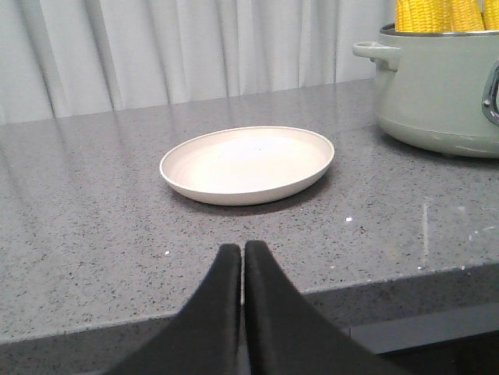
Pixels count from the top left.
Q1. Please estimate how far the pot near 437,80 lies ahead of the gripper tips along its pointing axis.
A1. For the fingertips to be even with the pot near 437,80, the arm must advance 0.294 metres.

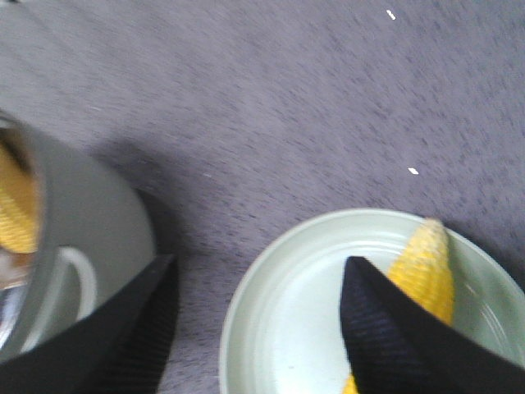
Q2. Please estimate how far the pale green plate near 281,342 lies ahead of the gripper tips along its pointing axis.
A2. For the fingertips to be even with the pale green plate near 281,342, the arm must advance 0.130 metres.

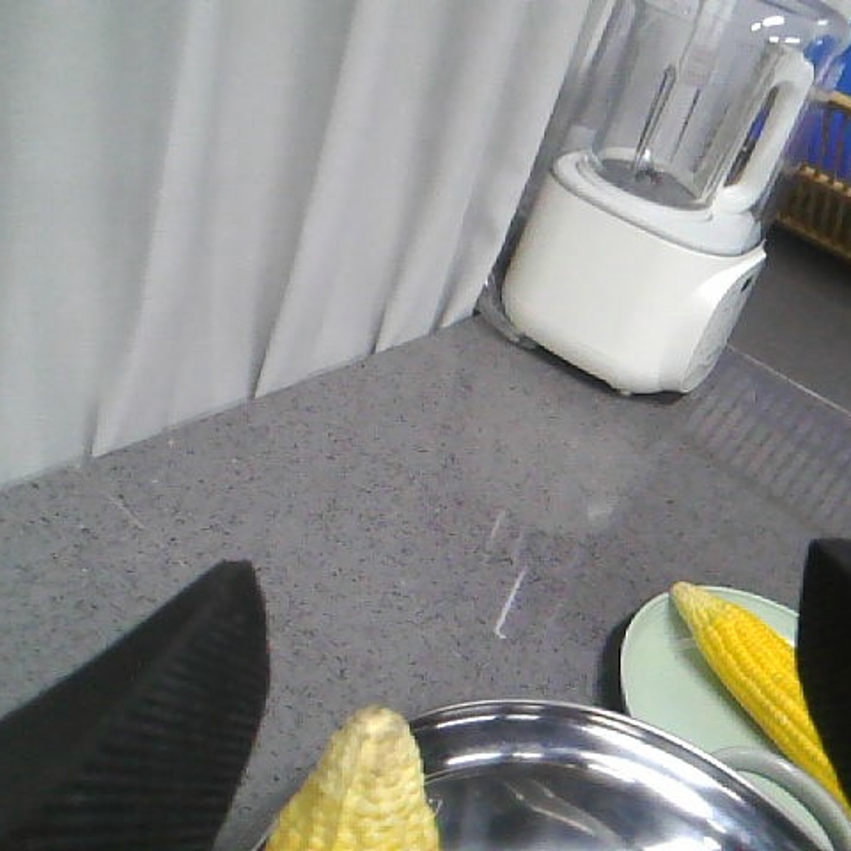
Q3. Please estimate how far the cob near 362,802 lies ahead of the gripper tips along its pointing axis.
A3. For the fingertips to be even with the cob near 362,802, the arm must advance 0.044 metres.

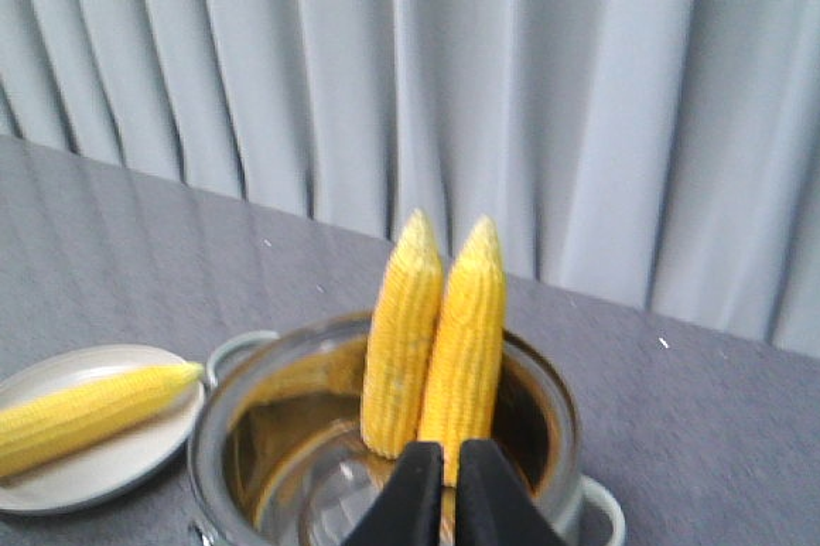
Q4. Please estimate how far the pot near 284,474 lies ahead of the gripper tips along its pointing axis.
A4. For the fingertips to be even with the pot near 284,474, the arm must advance 0.319 metres.

